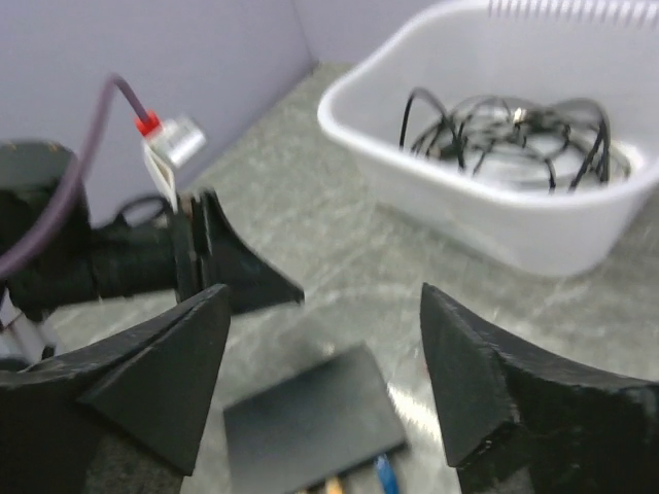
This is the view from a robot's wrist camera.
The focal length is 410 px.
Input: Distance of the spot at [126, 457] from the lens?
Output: About 0.080 m.
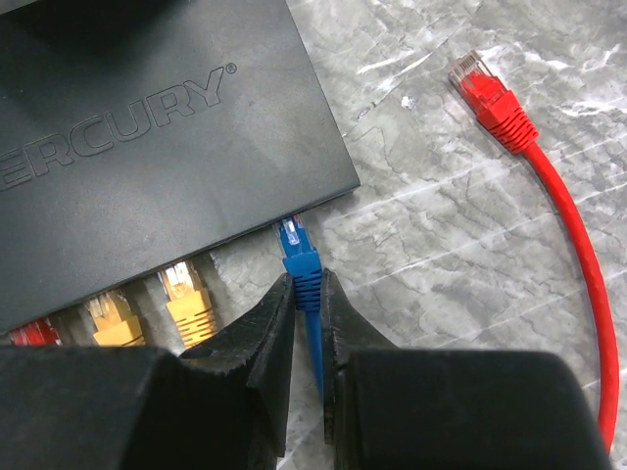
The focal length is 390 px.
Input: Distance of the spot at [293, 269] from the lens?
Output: About 0.143 m.
